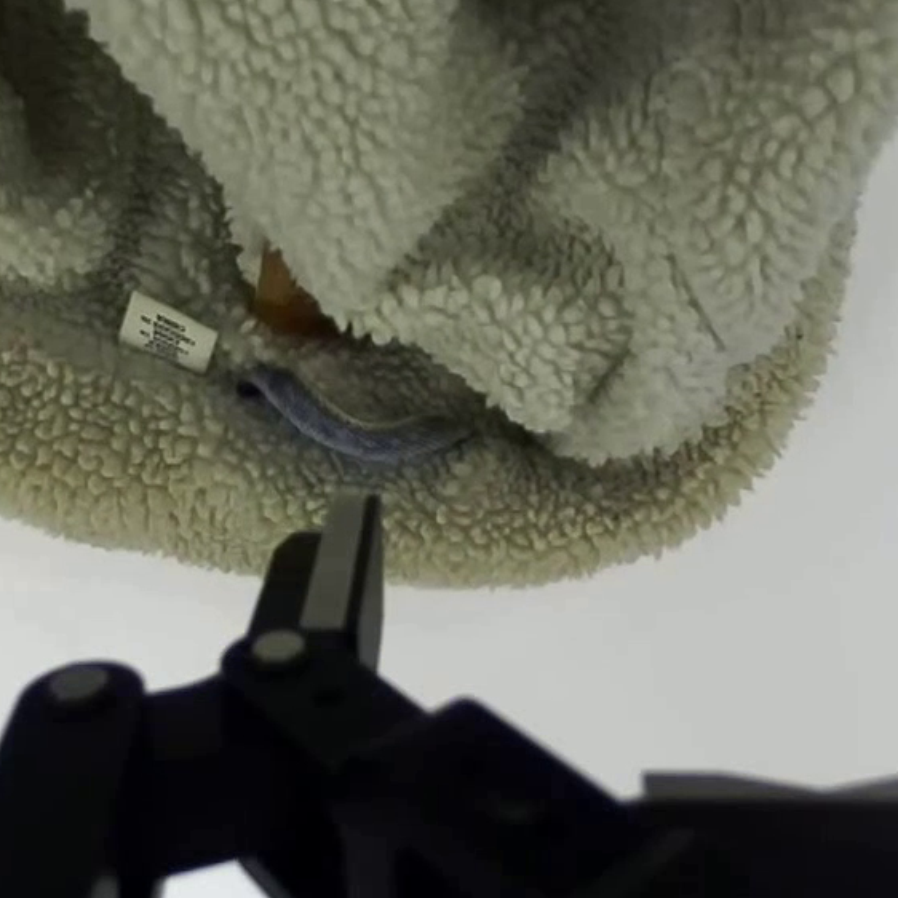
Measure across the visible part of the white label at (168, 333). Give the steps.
Real size ~ 2.7 cm
Edge pixels: (123, 316), (214, 350)
Size in pixels = sqrt((214 - 123)**2 + (350 - 316)**2) = 97 px
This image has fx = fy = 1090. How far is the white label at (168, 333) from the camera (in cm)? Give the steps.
Depth = focal length * real size / size in pixels = 1090 * 2.7 / 97 = 30.3 cm
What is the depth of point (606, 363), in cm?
26.1
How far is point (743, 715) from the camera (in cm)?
39.8
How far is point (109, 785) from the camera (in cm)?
9.6
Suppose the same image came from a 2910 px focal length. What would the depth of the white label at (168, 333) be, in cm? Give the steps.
Depth = focal length * real size / size in pixels = 2910 * 2.7 / 97 = 81.0 cm
